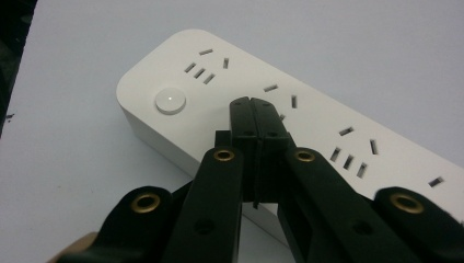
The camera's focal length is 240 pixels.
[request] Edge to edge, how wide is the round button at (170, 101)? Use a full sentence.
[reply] The width of the round button at (170, 101) is 0.014 meters.
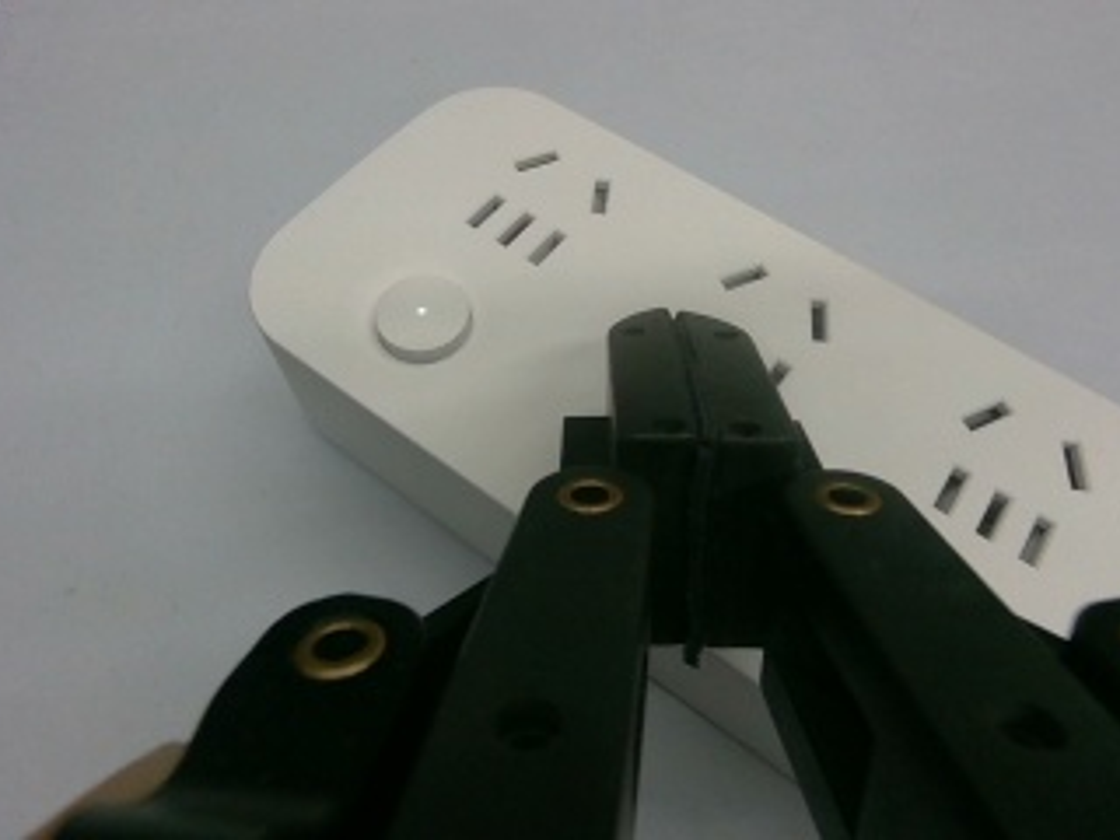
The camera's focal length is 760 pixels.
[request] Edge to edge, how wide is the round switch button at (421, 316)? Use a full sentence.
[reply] The width of the round switch button at (421, 316) is 0.014 meters.
